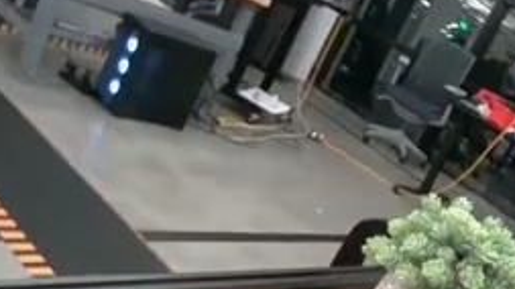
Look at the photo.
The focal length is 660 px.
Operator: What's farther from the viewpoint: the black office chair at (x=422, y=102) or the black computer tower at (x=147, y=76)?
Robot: black office chair
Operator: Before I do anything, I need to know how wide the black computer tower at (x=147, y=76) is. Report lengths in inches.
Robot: 19.5
